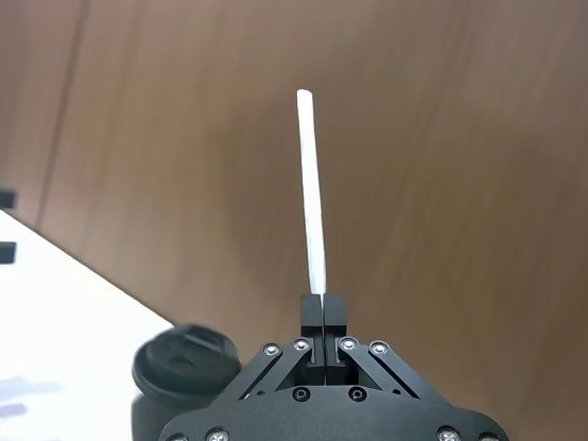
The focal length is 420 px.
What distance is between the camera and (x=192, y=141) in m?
0.536

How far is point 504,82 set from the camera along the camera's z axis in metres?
0.365

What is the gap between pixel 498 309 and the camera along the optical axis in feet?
1.259

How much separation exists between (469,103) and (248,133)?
0.805 ft

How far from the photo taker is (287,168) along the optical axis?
18.74 inches

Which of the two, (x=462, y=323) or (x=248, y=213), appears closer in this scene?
(x=462, y=323)

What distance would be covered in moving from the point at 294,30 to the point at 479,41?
19.4 centimetres

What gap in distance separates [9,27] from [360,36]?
24.10 inches

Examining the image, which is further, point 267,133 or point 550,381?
point 267,133

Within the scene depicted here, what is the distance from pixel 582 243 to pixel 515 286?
0.065 meters

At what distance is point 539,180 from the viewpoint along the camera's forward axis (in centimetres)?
35.9

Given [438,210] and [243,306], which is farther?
[243,306]

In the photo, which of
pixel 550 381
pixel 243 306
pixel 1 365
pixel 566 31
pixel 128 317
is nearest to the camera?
pixel 566 31

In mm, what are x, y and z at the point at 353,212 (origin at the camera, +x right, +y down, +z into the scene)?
(63, -9, 443)

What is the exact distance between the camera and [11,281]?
54.4 centimetres

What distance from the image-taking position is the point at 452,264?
0.400m

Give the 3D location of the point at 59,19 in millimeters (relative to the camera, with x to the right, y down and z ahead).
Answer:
(-361, -310, 627)

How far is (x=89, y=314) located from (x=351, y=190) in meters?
0.368

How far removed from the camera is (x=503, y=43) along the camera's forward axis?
1.191 feet

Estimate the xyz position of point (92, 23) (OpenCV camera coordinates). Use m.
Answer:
(-0.292, -0.286, 0.592)

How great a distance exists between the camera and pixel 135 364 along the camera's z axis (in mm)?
321

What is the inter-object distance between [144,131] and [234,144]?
152 mm

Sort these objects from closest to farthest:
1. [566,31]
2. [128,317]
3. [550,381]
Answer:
[566,31], [550,381], [128,317]
